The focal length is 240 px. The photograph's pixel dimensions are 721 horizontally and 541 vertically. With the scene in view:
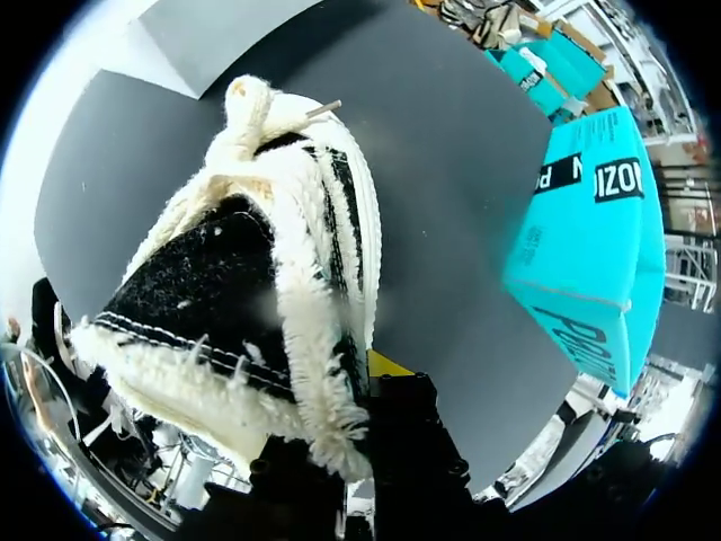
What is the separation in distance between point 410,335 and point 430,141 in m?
0.193

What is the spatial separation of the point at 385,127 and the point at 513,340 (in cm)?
28.9

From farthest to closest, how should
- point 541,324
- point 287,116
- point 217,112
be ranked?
point 541,324 → point 217,112 → point 287,116

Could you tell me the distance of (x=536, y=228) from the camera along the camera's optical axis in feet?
0.684

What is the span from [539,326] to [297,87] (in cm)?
41.3

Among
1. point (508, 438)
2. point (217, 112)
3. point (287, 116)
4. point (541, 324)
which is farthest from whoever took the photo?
point (508, 438)

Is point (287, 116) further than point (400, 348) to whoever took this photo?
No

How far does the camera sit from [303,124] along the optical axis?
0.334ft

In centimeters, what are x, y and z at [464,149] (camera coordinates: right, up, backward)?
(10.9, 12.6, -21.3)

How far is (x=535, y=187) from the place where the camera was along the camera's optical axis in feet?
0.768

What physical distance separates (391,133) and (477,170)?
99mm

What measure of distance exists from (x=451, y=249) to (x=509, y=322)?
12.9 centimetres

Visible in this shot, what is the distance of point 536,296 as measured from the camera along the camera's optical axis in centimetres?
19.3

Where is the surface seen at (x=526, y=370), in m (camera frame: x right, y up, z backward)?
(0.242, -0.150, -0.266)

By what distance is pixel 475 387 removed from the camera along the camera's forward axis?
24.8cm

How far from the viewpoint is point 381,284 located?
21.1cm

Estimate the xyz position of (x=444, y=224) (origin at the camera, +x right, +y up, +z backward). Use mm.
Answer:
(79, 42, -217)

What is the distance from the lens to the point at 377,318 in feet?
0.701

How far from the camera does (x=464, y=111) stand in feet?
0.687

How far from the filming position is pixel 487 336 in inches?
9.49

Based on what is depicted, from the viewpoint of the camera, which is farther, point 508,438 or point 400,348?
point 508,438

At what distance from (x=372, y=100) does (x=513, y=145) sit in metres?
0.181

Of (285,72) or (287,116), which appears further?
(285,72)
